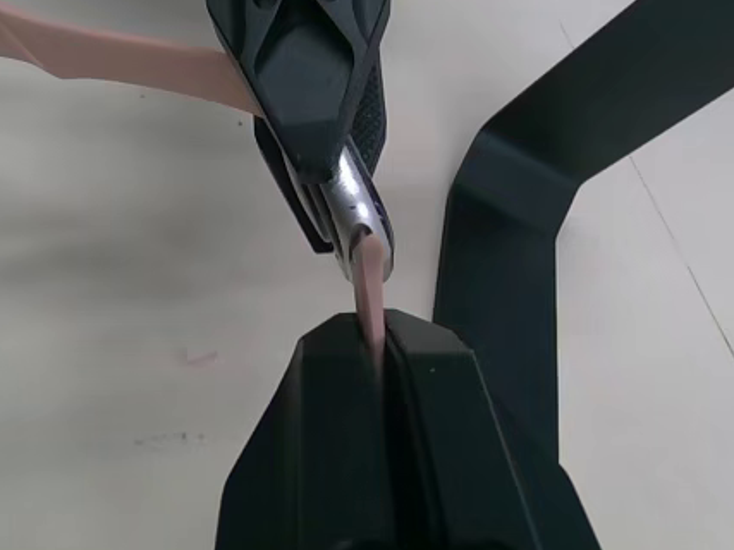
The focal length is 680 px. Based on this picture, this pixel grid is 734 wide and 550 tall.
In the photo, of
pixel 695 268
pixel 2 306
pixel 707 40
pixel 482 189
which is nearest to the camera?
pixel 2 306

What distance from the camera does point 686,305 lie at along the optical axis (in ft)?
1.05

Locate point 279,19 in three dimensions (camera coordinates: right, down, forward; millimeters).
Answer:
(-13, -37, 97)

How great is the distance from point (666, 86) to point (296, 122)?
18.1 cm

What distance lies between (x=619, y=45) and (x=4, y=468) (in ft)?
0.70

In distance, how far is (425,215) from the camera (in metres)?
0.25

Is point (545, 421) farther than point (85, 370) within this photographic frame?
Yes

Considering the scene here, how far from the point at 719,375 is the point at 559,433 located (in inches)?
4.30

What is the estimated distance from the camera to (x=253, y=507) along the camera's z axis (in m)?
0.06

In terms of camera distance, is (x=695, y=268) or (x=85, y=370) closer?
(x=85, y=370)

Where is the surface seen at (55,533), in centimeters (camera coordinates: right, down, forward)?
(-7.0, 5.8, 14.5)

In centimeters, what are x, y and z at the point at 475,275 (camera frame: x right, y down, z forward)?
(3.8, 0.0, 25.1)

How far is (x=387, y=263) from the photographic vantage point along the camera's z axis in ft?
0.31

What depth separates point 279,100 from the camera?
9.5 cm

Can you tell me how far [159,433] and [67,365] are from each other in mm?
28

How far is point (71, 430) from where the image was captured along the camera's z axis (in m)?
0.15

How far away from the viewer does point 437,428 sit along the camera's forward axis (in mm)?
67

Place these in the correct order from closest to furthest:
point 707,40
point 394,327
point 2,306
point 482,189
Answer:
point 394,327 < point 2,306 < point 707,40 < point 482,189

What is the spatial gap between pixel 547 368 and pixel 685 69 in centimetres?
10.9

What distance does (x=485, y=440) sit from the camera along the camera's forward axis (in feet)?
0.22

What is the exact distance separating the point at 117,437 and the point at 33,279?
1.79 inches

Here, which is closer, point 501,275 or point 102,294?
point 102,294

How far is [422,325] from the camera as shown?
8.6 centimetres
